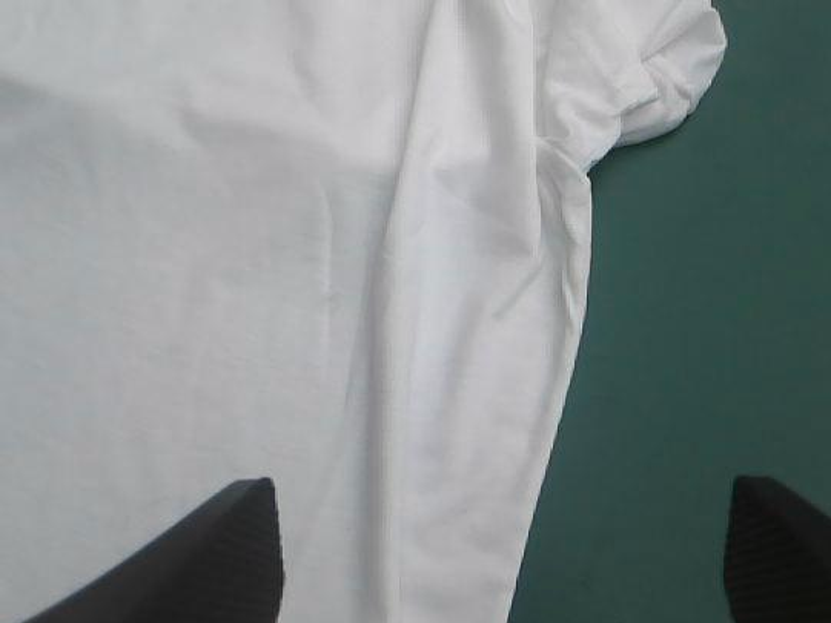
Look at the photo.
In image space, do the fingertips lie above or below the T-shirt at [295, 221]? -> below
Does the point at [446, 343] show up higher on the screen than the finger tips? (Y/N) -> Y
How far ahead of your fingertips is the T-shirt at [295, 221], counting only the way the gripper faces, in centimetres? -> approximately 28.3 centimetres
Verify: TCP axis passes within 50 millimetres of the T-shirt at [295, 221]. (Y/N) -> N
